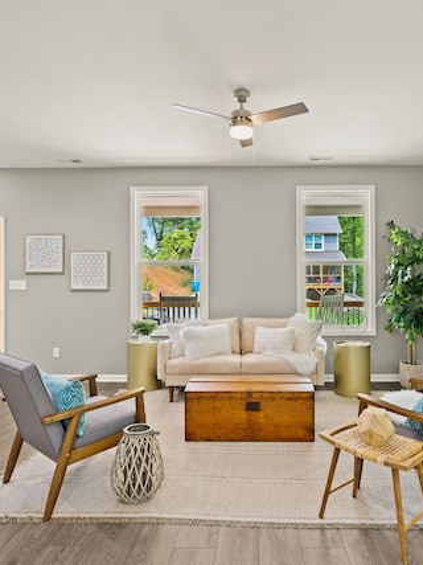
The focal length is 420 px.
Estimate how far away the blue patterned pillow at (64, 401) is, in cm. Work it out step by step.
Opposite edges: (50, 374), (78, 436)
Actual size ≈ 40.5 cm
Apparent size = √((78 - 50)² + (436 - 374)²) = 68 px
Depth = focal length × actual size / apparent size = 420 × 40.5 / 68 = 250.1 cm
